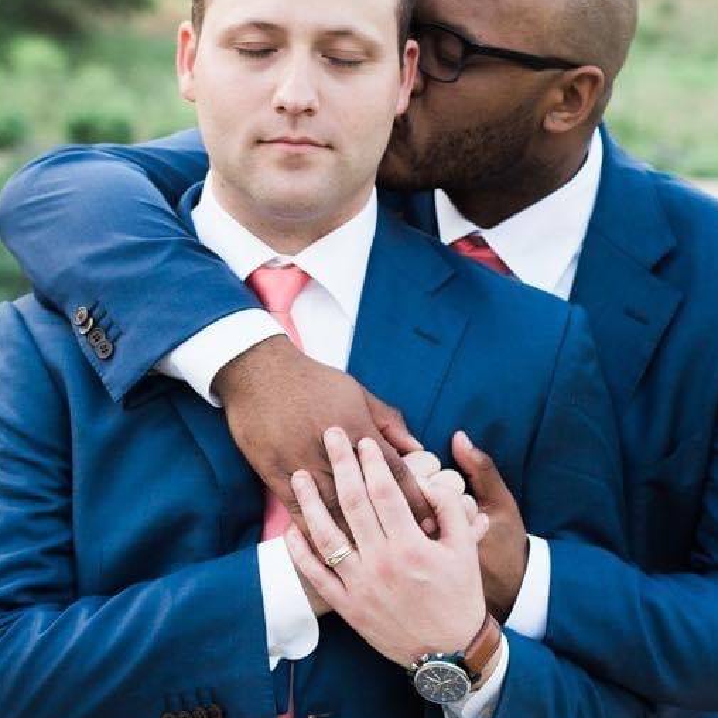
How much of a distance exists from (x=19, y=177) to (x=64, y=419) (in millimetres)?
582

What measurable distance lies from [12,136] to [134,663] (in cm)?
2195

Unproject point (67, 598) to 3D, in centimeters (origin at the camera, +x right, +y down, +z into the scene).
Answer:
(-35, 29, 195)

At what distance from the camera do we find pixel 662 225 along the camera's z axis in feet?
7.87

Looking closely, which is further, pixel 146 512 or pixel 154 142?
pixel 154 142

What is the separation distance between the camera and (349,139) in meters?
1.92

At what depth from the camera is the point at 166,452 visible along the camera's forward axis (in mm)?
1932

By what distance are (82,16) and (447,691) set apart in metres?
37.0

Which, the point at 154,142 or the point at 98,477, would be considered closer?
the point at 98,477

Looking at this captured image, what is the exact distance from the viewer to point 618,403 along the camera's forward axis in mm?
2321

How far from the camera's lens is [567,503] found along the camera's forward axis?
2.05 m

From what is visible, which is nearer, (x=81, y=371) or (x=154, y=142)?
(x=81, y=371)

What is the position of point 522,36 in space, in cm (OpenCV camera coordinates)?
(23, -46, 228)

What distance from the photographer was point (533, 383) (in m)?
2.00

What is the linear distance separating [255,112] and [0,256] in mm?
12724

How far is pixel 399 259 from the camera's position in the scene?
81.6 inches

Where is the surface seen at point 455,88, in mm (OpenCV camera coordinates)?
(136, -381, 2257)

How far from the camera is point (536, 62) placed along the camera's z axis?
228cm

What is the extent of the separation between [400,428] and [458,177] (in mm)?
548

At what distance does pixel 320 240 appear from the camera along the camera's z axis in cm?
203

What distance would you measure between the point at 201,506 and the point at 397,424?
254 mm
